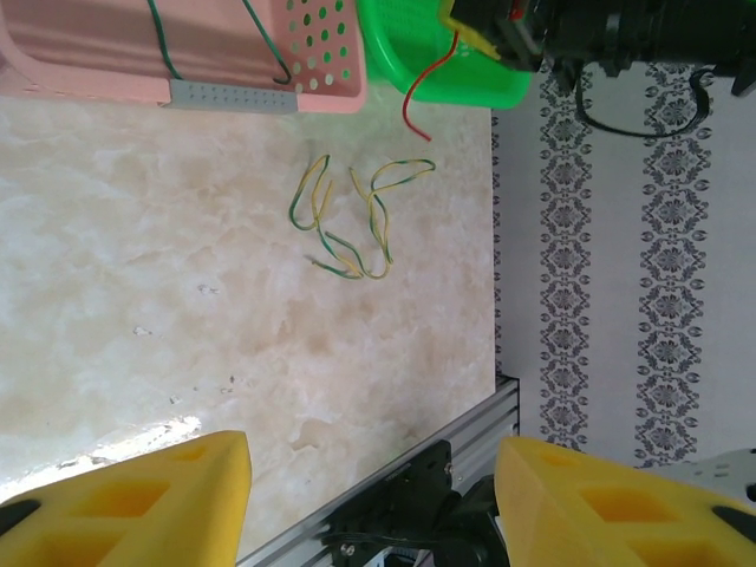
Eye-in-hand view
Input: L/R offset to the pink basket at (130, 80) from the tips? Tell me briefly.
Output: I'd say 10.8 cm to the left.
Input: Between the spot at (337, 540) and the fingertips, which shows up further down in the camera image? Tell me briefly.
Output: The spot at (337, 540) is further down in the camera image.
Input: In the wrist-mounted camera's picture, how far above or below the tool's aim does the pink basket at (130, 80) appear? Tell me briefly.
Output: It's 6.5 cm up.
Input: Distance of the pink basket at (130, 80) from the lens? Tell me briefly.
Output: Around 20.4 cm.
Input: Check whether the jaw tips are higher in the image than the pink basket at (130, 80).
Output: No.
